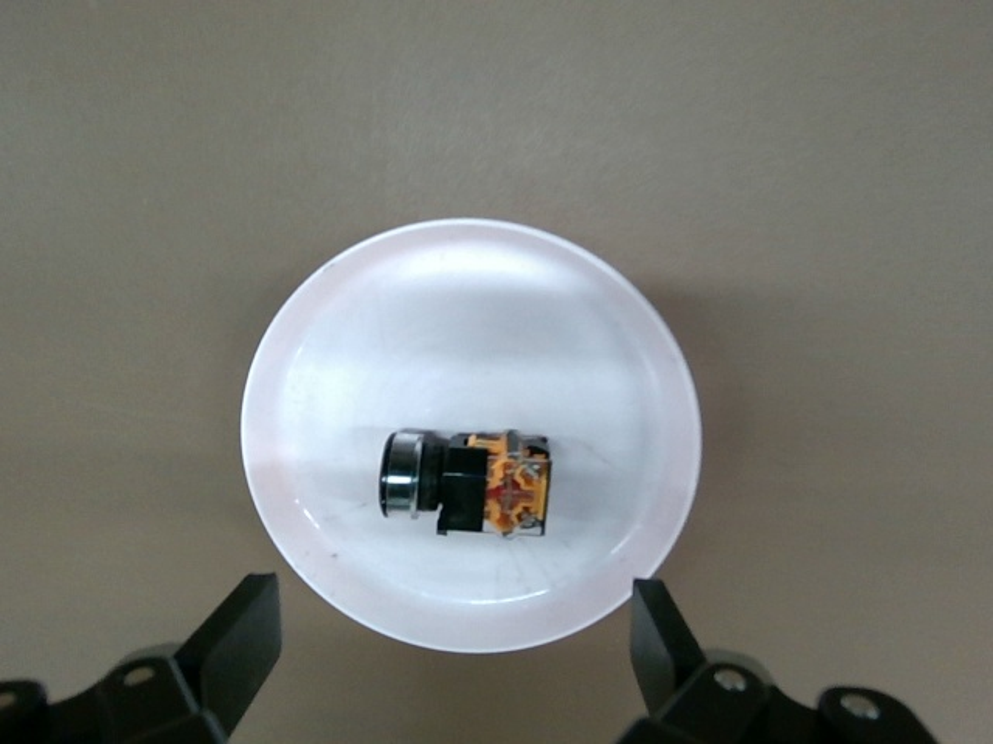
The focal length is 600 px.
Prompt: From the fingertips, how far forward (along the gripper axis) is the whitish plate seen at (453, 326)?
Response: Something like 9.3 cm.

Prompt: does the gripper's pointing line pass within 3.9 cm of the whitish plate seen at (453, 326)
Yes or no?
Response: no

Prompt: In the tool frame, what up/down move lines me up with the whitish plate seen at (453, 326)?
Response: It's 6.9 cm up in the gripper's frame.

